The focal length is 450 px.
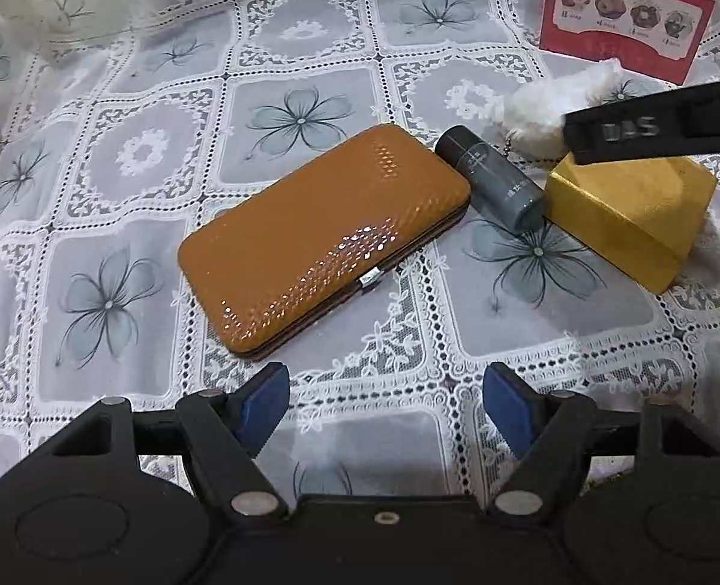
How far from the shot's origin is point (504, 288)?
21.2 cm

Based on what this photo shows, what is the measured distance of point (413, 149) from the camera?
0.241 meters

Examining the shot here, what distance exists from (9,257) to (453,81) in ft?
1.149

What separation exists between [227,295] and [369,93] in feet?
0.611

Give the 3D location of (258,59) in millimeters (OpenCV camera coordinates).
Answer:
(-88, -192, 331)

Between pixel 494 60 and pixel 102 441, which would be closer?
pixel 102 441

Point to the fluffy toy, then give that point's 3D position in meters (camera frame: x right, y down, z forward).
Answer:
(553, 104), at (0.104, -0.101, 0.210)

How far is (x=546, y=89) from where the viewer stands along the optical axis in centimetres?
21.5

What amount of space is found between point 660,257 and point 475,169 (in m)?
0.108

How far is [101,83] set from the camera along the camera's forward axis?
1.106 ft

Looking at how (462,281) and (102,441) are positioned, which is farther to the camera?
(462,281)

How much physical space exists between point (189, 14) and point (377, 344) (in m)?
0.370

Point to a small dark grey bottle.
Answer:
(496, 182)

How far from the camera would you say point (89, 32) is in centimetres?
34.5

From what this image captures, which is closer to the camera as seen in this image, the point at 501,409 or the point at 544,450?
the point at 544,450

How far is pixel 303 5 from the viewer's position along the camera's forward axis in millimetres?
355

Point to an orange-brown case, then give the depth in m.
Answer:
(324, 242), 0.216 m

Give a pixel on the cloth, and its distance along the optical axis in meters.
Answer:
(84, 146), 0.295 meters

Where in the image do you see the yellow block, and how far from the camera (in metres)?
(631, 218), 0.188 metres

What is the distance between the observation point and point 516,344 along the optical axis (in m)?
0.194

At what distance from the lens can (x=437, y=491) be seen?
0.574 ft

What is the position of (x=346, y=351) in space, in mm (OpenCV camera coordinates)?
(-6, 27, 206)
